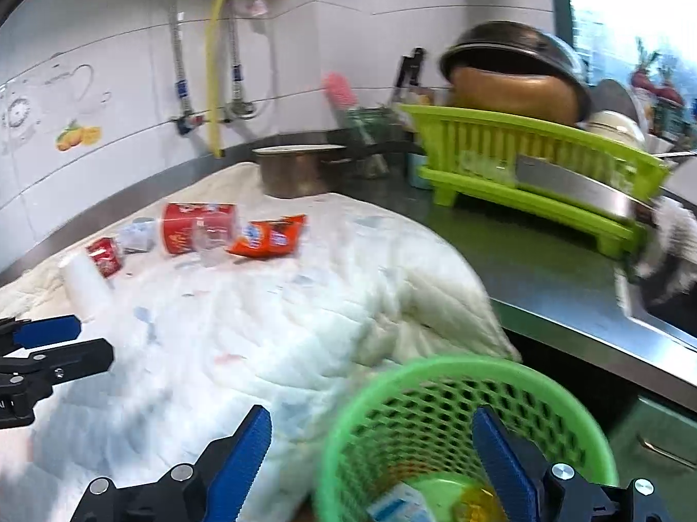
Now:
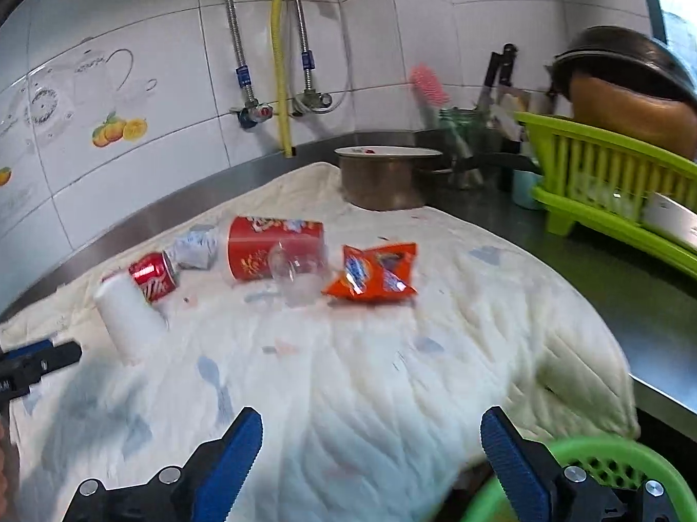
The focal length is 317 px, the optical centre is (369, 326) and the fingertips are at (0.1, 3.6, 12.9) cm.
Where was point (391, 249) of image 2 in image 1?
[285, 220]
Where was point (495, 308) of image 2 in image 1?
[358, 252]
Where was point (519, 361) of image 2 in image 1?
[378, 289]
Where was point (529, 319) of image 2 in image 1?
[390, 260]
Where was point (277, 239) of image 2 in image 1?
[198, 217]
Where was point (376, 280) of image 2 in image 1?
[266, 238]
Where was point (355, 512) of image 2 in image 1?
[231, 383]
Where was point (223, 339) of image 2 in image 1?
[155, 294]
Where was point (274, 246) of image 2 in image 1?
[196, 223]
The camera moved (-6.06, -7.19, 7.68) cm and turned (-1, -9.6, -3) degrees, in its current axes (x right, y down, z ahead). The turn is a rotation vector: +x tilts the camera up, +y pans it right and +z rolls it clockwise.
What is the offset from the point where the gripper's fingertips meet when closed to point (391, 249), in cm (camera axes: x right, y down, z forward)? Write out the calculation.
In image 1: (285, 220)
Lens distortion: too large to triangulate
Depth ~ 33.2 cm
Right of the camera ~ 2.4 cm
Down from the camera ~ -8.2 cm
From the fingertips = (right, down, depth) - fingertips = (2.4, -8.2, 33.2) - (0.1, 3.6, 12.9) = (2.3, -11.8, 20.3) cm
Is that point where the fingertips would close? no
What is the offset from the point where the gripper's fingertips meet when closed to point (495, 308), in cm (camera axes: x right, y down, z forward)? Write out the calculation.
In image 1: (358, 252)
Lens distortion: too large to triangulate
Depth ~ 26.8 cm
Right of the camera ~ 11.4 cm
Down from the camera ~ -1.6 cm
From the fingertips = (right, down, depth) - fingertips = (11.4, -1.6, 26.8) - (0.1, 3.6, 12.9) = (11.3, -5.2, 13.9) cm
Is that point where the fingertips would close? no
